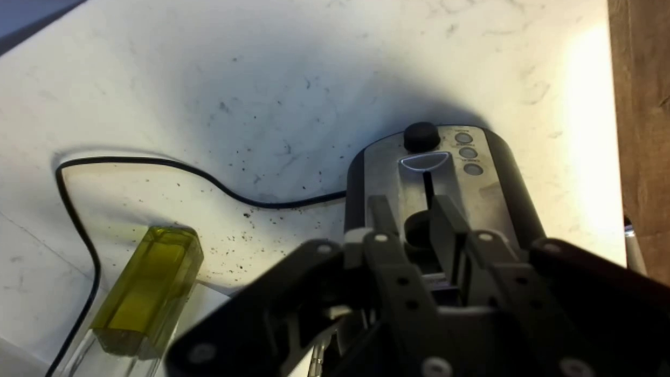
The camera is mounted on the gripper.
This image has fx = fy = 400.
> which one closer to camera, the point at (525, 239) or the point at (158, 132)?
The point at (525, 239).
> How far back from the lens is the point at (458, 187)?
27.1 cm.
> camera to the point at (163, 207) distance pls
44.4 cm.
